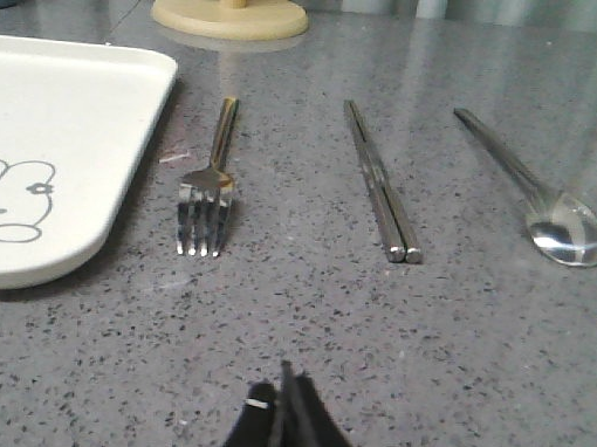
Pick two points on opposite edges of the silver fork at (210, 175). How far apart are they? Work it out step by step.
Real size ≈ 2.2 cm
Endpoints: (184, 174), (232, 177)
Size in pixels = √((232 − 184)² + (177 − 174)²) = 48 px
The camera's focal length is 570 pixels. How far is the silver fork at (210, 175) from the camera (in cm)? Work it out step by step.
Depth = focal length × real size ÷ size in pixels = 570 × 2.2 ÷ 48 = 26.1 cm
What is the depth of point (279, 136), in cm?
34.1
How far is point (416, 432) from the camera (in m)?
0.173
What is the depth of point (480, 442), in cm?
17.1
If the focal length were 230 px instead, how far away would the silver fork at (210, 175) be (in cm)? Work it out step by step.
Depth = focal length × real size ÷ size in pixels = 230 × 2.2 ÷ 48 = 10.5 cm
